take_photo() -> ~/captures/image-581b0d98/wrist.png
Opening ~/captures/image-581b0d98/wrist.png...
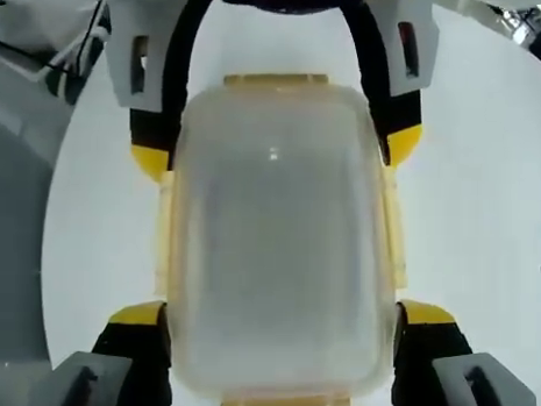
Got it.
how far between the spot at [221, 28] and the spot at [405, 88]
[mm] 267 millimeters
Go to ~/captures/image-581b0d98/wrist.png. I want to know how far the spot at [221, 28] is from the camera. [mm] 248 millimeters
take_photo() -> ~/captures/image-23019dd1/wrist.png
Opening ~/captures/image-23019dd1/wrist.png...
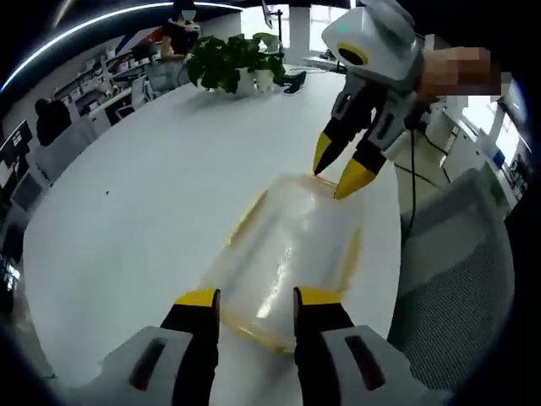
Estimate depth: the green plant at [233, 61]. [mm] 453 millimeters
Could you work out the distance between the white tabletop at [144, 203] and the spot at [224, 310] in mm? 245 millimeters
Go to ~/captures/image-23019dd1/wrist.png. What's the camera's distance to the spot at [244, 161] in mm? 343 millimeters
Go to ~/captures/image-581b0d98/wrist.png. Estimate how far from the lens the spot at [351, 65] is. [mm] 227 millimeters
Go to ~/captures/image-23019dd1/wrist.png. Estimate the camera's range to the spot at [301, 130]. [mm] 427 millimeters
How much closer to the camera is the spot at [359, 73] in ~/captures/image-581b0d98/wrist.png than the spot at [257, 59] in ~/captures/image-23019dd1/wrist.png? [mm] 267 millimeters
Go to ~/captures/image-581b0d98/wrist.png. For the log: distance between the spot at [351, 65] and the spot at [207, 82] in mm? 155 millimeters
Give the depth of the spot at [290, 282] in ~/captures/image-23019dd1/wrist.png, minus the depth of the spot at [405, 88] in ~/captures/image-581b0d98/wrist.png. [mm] 119 millimeters
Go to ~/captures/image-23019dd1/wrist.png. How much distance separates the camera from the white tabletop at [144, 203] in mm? 283 millimeters
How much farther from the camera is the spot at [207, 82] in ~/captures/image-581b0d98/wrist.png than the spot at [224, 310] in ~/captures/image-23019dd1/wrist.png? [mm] 45 millimeters
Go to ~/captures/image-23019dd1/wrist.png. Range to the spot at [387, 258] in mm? 209 millimeters
